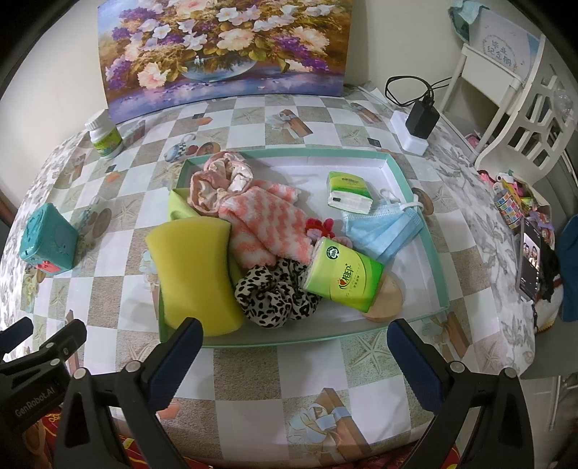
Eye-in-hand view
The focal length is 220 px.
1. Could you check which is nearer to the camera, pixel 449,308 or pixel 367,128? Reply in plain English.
Pixel 449,308, it seems.
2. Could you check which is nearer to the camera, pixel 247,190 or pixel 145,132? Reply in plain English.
Pixel 247,190, it seems.
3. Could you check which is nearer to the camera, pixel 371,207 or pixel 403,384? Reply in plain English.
Pixel 403,384, it seems.
